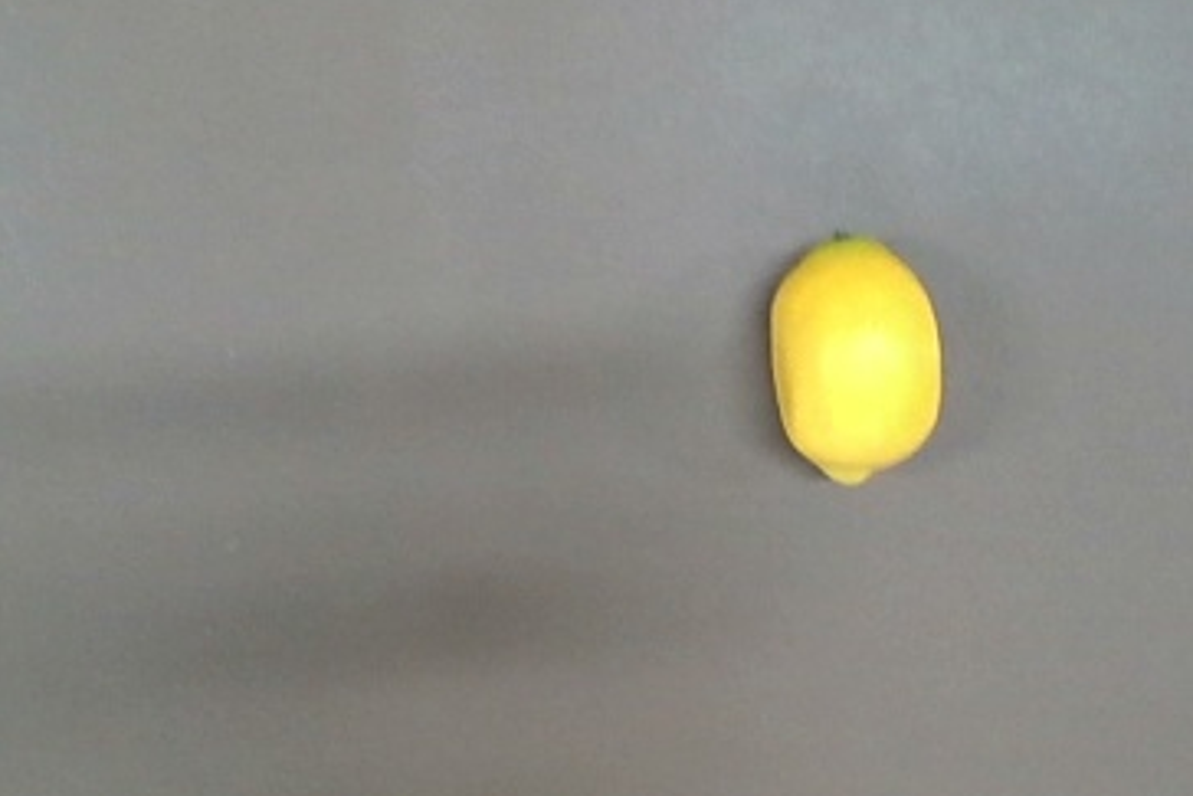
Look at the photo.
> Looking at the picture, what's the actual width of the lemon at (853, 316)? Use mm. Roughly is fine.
~59 mm
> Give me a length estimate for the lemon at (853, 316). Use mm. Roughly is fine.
~89 mm
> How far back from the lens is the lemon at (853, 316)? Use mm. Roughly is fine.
~442 mm
